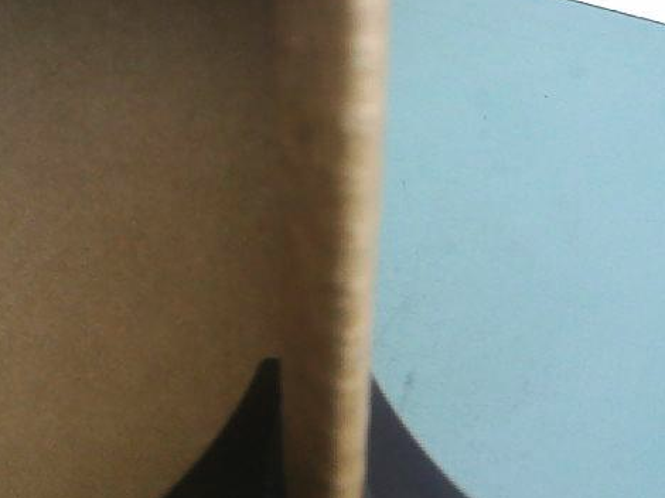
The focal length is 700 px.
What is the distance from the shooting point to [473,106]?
555 millimetres

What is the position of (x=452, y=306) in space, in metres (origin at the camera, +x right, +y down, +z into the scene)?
(0.082, 0.039, 0.487)

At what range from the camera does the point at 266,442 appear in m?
0.090

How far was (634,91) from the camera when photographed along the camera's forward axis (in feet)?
1.879

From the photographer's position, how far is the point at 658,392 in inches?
18.65

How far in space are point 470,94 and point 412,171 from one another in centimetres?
8.9

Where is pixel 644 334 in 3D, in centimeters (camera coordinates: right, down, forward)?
(21.1, 5.8, 48.9)

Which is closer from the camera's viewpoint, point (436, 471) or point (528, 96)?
point (436, 471)

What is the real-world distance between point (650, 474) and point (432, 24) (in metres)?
0.372

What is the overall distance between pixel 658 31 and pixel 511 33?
0.126 metres

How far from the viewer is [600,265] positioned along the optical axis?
0.508 metres

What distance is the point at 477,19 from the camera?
0.591 meters

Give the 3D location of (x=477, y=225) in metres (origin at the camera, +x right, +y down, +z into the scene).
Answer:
(0.105, -0.017, 0.513)

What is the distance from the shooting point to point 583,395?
1.539ft

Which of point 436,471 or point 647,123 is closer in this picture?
point 436,471

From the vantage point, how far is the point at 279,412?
0.098 meters

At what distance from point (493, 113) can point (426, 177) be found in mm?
82

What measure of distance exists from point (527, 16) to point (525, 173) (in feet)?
0.508

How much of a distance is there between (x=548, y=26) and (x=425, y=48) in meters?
0.110

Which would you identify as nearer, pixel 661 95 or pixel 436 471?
pixel 436 471

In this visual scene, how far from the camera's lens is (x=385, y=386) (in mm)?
460
